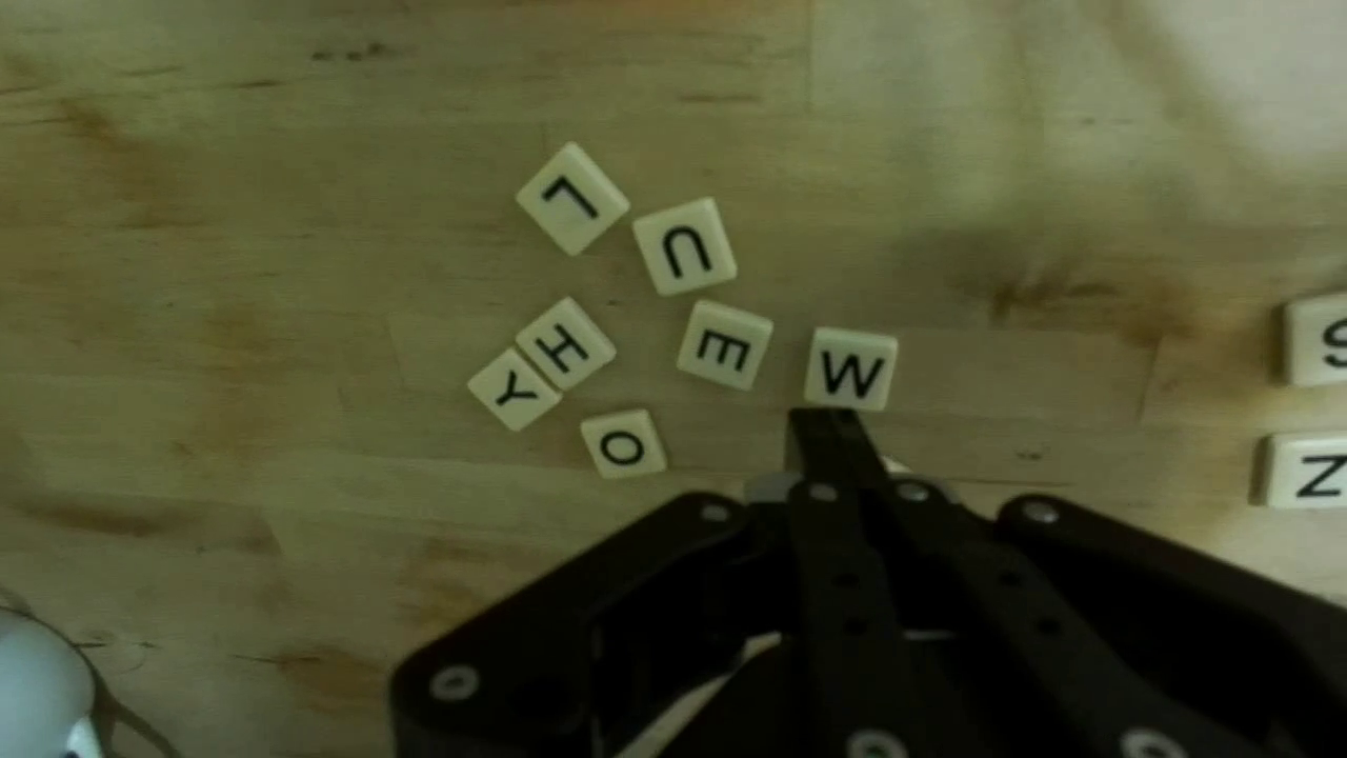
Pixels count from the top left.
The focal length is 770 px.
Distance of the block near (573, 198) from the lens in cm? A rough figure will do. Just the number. 17
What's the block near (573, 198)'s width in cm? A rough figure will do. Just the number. 2
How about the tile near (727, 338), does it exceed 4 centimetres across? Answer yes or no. no
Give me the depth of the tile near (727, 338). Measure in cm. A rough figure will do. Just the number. 18
